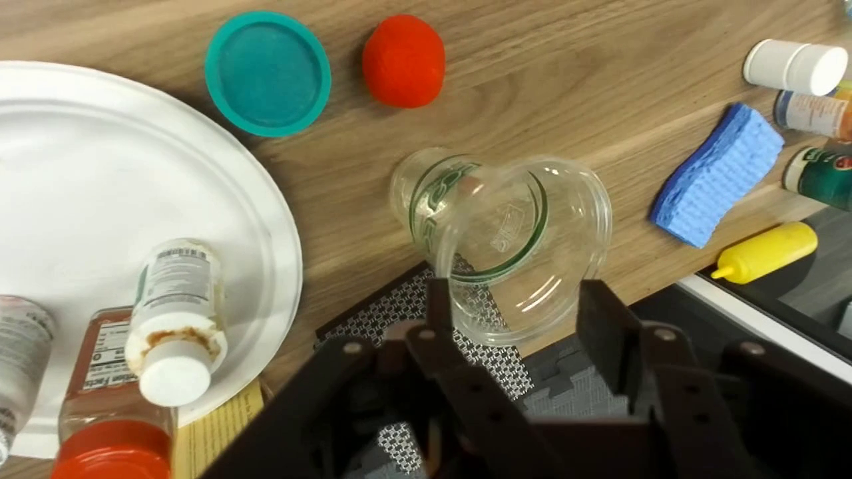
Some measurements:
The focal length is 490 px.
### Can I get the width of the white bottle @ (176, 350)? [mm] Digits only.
40

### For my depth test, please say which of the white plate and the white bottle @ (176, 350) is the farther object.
white plate

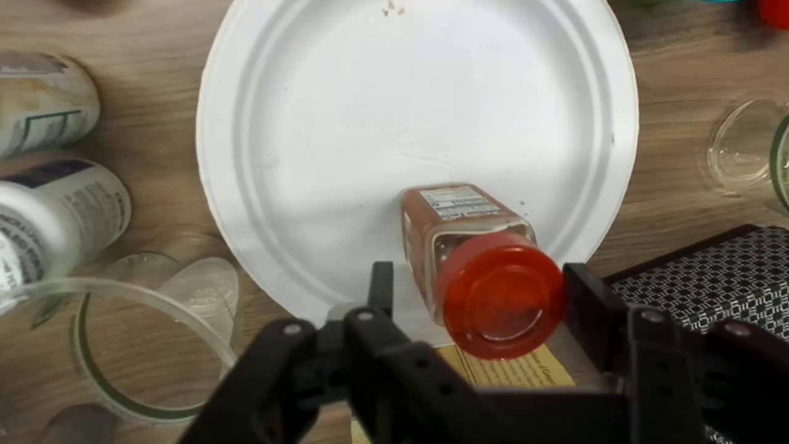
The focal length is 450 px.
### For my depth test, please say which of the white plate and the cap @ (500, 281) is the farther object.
white plate

